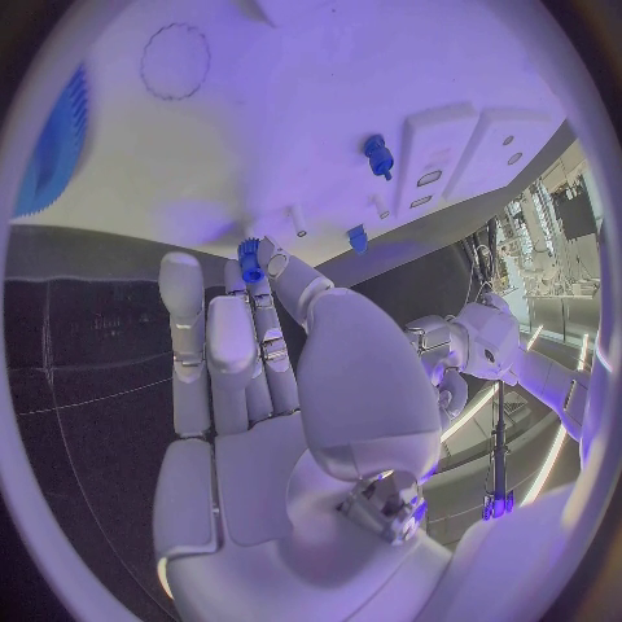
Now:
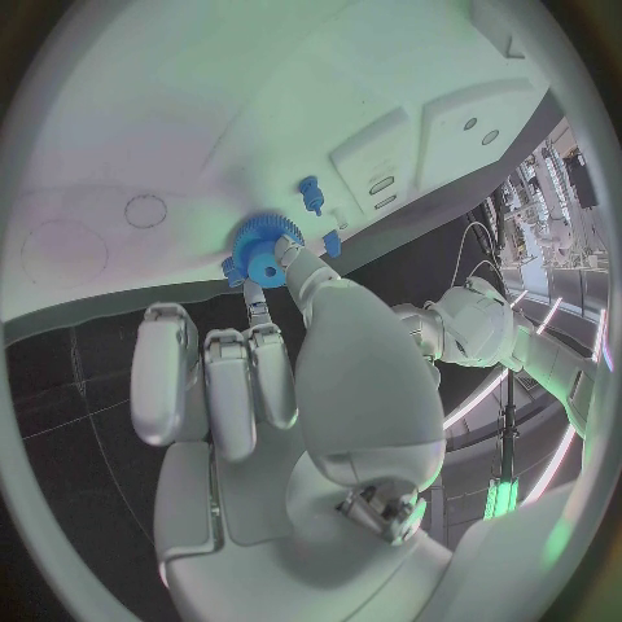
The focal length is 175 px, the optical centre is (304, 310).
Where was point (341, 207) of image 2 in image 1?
[384, 195]
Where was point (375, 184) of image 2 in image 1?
[425, 174]
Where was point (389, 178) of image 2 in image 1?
[438, 172]
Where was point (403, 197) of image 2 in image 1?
[434, 202]
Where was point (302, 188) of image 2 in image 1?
[368, 148]
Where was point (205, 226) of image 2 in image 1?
[244, 149]
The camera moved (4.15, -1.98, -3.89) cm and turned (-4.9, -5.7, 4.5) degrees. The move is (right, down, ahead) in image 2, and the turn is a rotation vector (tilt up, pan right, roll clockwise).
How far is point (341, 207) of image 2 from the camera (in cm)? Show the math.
In image 1: (384, 195)
Lens distortion: too large to triangulate
Depth ≈ 16.6 cm
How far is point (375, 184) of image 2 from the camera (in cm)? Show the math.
In image 1: (425, 174)
Lens distortion: too large to triangulate
Depth ≈ 12.7 cm
